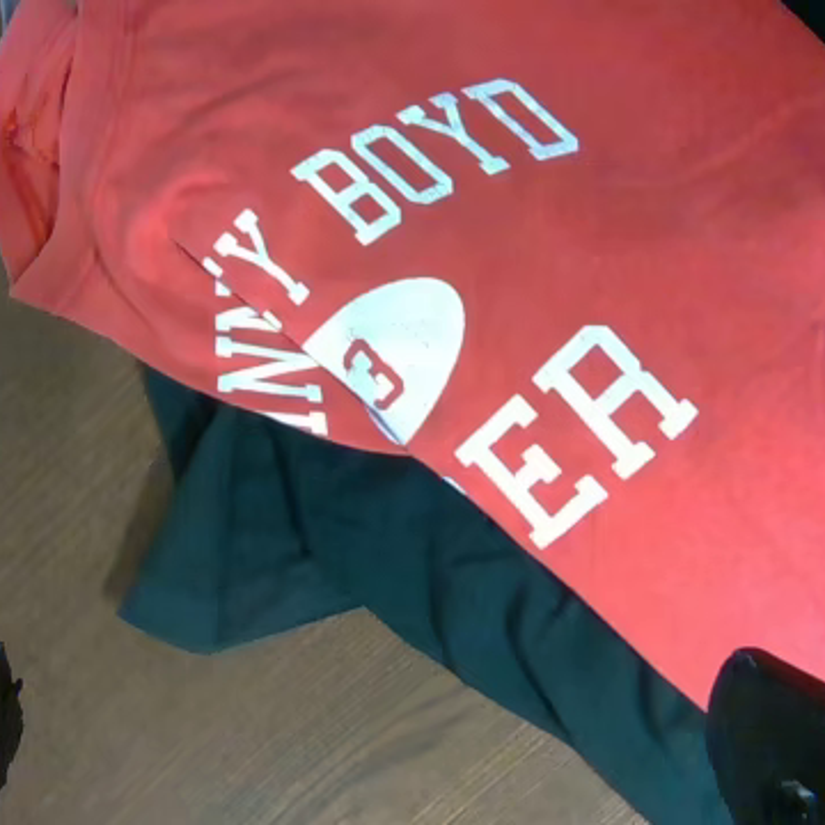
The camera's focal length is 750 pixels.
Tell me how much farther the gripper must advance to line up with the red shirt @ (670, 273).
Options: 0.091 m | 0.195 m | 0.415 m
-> 0.195 m
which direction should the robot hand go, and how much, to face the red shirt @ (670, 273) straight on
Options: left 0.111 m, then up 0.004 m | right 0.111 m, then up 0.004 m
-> right 0.111 m, then up 0.004 m
